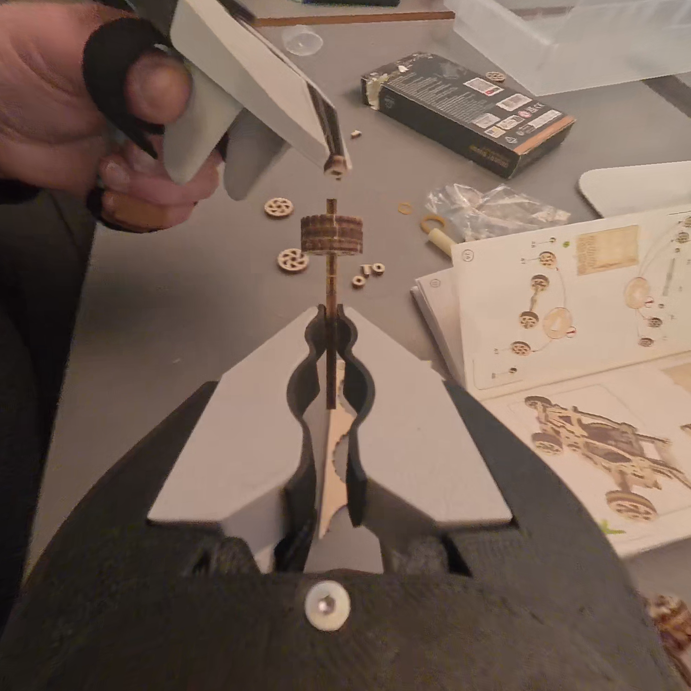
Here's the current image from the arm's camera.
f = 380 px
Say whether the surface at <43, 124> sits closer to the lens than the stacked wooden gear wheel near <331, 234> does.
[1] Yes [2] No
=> 2
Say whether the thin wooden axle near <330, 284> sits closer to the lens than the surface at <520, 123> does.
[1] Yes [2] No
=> 1
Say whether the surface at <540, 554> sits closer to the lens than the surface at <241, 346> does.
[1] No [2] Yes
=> 2
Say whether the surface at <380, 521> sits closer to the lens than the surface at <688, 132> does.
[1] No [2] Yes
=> 2
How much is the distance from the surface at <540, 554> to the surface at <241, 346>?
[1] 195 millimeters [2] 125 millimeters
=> 1
